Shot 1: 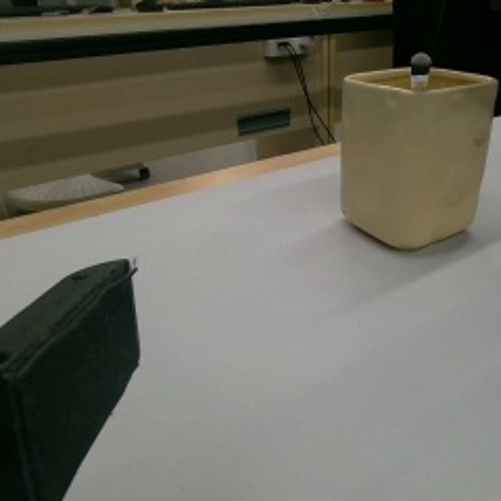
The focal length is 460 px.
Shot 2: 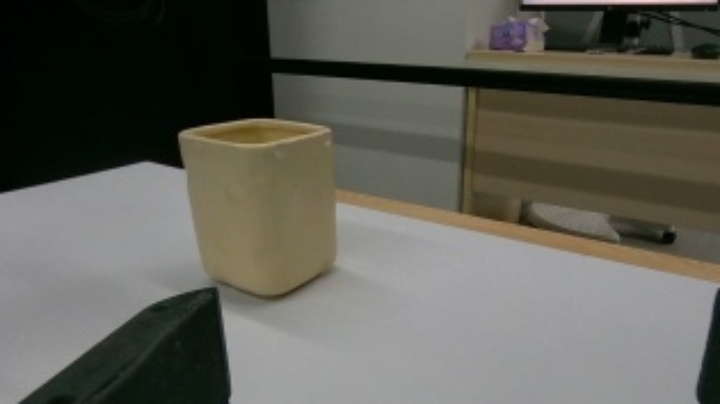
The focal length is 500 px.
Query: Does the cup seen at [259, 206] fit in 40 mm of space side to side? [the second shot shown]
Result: No
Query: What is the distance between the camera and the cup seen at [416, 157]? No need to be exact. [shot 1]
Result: Looks like 280 mm.
